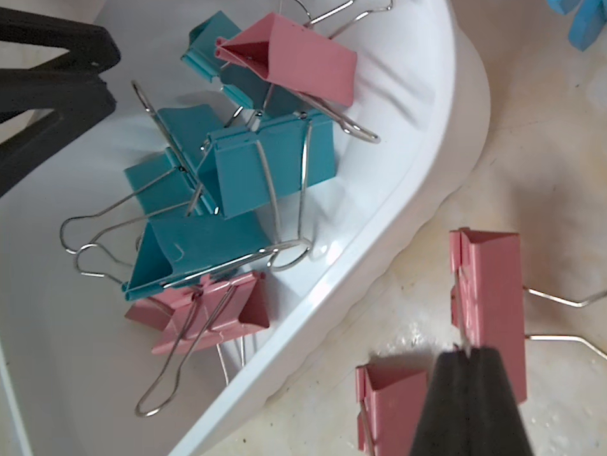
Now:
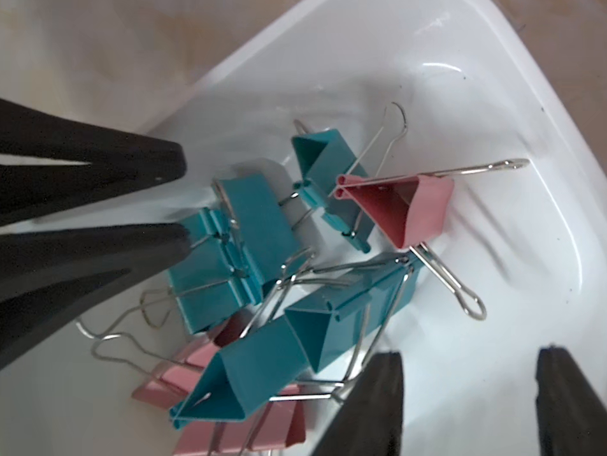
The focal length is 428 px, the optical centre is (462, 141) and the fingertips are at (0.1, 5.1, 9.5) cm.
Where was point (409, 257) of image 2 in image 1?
[309, 113]
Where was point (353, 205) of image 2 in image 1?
[245, 70]
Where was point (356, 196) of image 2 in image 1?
[238, 56]
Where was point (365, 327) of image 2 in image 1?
[272, 182]
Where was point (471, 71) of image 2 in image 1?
out of view
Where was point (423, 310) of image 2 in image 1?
[349, 179]
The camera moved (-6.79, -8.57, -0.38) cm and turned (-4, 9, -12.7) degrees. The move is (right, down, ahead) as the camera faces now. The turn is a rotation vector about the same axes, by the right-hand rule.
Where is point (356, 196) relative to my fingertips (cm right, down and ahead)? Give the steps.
In image 1: (238, 56)
Lens distortion: small
With the camera's turn undone = (238, 56) rotated by (4, -9, 12.7) degrees = (170, -47)
Disparity in y = -47 - 196 = -243 px
Pixels from centre = -47 - 141 = -188 px
Depth = (focal length × move down - pixels from centre × move ahead) / disparity = (428 × (-8.57) - (-188) × (-0.38)) / (-243) = (-3667.96 - 71.44) / (-243) = -3739.4 / (-243) = 15.4 cm
Right of the camera ≈ -3.8 cm
Down from the camera ≈ 1.8 cm
Offset = (right, down, depth) - fingertips = (-3.8, 1.8, 15.4) - (0.1, 5.1, 9.5) = (-3.9, -3.3, 5.9) cm
Between the fingers? no
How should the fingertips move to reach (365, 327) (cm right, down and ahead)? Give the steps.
In image 1: (272, 182)
Lens distortion: small
With the camera's turn undone = (272, 182) rotated by (4, -9, 12.7) degrees = (184, 100)
Disparity in y = 100 - 327 = -227 px
Pixels from centre = 100 - 141 = -41 px
Depth = (focal length × move down - pixels from centre × move ahead) / disparity = (428 × (-8.57) - (-41) × (-0.38)) / (-227) = (-3667.96 - 15.58) / (-227) = -3683.54 / (-227) = 16.2 cm
Right of the camera ≈ -3.7 cm
Down from the camera ≈ 6.6 cm
Offset = (right, down, depth) - fingertips = (-3.7, 6.6, 16.2) - (0.1, 5.1, 9.5) = (-3.8, 1.5, 6.7) cm
Between the fingers? no
